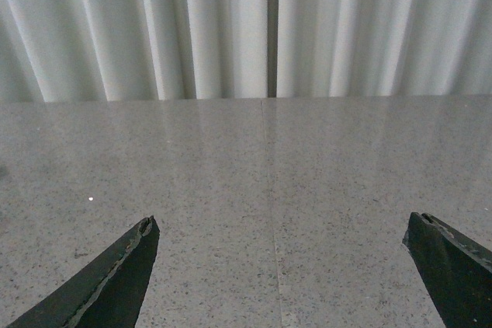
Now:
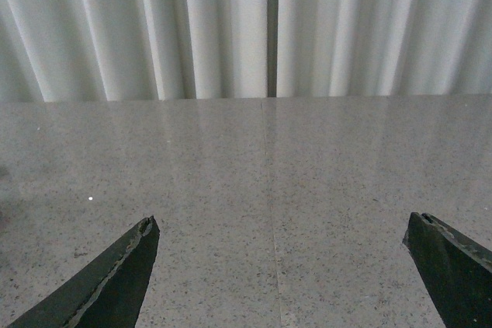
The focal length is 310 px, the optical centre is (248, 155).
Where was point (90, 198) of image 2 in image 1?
[90, 198]
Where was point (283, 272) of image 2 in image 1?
[284, 273]
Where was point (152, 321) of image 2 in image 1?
[153, 322]
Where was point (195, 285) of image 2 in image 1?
[196, 286]
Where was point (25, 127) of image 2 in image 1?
[25, 127]
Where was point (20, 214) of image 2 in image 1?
[20, 215]
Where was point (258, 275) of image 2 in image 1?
[258, 276]
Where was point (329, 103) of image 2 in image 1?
[329, 104]
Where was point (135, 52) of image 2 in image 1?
[135, 52]
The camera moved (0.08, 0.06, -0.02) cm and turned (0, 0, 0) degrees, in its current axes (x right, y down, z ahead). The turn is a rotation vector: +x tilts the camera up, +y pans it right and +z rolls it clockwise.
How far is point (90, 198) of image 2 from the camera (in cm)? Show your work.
Same point in image 1: (90, 198)
Lens distortion: small
Without the rotation = (90, 198) rotated by (0, 0, 0) degrees = (90, 198)
Shift in x = 90 − 90 = 0 px, too small to triangulate
Depth ≈ 36.6 cm
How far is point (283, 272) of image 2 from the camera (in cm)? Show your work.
Same point in image 1: (284, 273)
Lens distortion: small
Without the rotation = (284, 273) rotated by (0, 0, 0) degrees = (284, 273)
Shift in x = 284 − 283 = 1 px, too small to triangulate
Depth ≈ 27.2 cm
